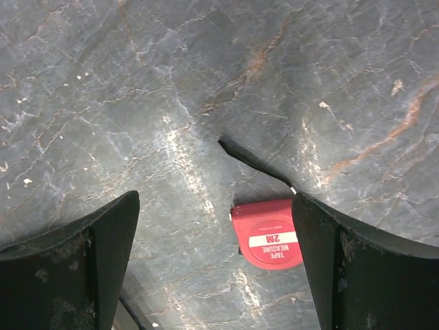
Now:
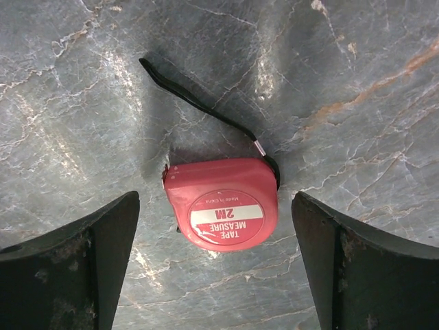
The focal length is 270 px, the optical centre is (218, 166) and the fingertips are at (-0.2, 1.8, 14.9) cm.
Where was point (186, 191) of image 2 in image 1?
[245, 222]
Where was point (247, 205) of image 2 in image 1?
[288, 232]
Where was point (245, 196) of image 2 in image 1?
[287, 225]
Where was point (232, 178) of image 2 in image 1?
[277, 212]
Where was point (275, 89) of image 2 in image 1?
[302, 153]
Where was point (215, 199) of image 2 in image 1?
[266, 227]
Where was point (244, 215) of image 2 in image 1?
[287, 239]
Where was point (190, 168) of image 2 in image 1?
[248, 206]
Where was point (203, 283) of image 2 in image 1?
[256, 304]
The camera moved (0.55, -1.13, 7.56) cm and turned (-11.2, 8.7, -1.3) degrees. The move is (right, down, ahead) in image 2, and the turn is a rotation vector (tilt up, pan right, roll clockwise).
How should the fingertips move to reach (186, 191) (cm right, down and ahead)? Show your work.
Match in image 1: (245, 222)
Lens distortion: small, but the parallax is too slight for a reliable depth
Depth by eye ≈ 14.2 cm
Right of the camera = (x − centre x) × depth / focal length = (186 − 218) × 14.2 / 270 = -1.7 cm
Down from the camera = (y − centre y) × depth / focal length = (191 − 166) × 14.2 / 270 = 1.3 cm
Offset = (right, down, depth) − fingertips = (-1.7, 1.3, 14.2) − (-0.2, 1.8, 14.9) = (-1.5, -0.5, -0.7) cm
Between the fingers? yes
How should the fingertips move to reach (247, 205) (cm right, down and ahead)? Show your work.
Match in image 1: (288, 232)
Lens distortion: small
Corrected for the turn = (288, 232) rotated by (11.2, -8.7, 1.3) degrees = (243, 178)
Disparity in y = 178 − 205 = -27 px
Pixels from centre = 178 − 166 = 12 px
Depth = (focal length × move down − pixels from centre × move ahead) / disparity = (270 × (-1.13) − 12 × 7.56) / (-27) = (-305.1 − 90.72) / (-27) = -395.82 / (-27) = 14.7 cm
Right of the camera = (x − centre x) × depth / focal length = (247 − 218) × 14.7 / 270 = 1.6 cm
Down from the camera = (y − centre y) × depth / focal length = (205 − 166) × 14.7 / 270 = 2.1 cm
Offset = (right, down, depth) − fingertips = (1.6, 2.1, 14.7) − (-0.2, 1.8, 14.9) = (1.8, 0.3, -0.2) cm
Between the fingers? yes
